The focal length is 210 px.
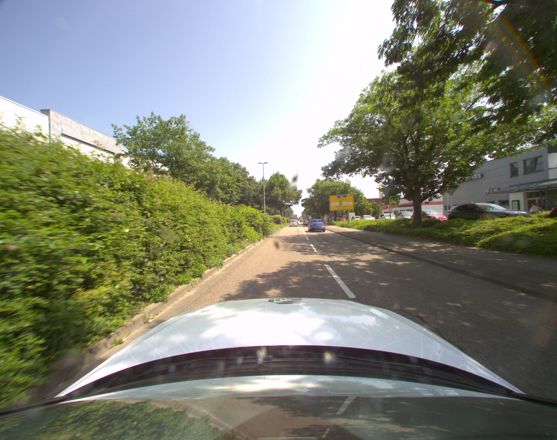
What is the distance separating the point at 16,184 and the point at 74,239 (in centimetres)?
73

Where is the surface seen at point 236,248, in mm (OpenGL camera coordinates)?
(-1992, -1255, -9016)

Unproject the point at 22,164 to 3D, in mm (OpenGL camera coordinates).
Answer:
(-2847, 592, -2285)

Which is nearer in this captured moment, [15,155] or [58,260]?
[58,260]

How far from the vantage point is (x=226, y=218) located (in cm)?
908

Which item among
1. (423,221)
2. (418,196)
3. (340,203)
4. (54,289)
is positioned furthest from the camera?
(340,203)

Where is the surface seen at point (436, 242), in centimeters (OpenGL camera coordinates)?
(782, -120, -1054)

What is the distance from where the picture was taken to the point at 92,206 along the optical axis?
109 inches

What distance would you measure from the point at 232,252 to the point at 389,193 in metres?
15.6

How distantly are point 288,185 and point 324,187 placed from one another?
8492 mm

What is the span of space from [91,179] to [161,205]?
4.46 ft

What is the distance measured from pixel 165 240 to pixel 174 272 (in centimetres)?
67

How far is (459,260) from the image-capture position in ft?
21.9

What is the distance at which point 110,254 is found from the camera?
2.74 metres

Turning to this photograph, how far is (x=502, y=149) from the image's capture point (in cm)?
993

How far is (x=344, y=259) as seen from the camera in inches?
318

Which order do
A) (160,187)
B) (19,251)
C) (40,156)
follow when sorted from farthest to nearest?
(160,187), (40,156), (19,251)

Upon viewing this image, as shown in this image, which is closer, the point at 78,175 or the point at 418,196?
the point at 78,175

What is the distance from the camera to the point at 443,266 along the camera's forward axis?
21.4 ft

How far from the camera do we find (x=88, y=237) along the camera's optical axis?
2.51m

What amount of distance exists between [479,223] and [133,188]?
48.1ft

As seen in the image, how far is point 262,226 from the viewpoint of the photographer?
16.3 m

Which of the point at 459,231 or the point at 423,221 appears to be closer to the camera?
the point at 459,231
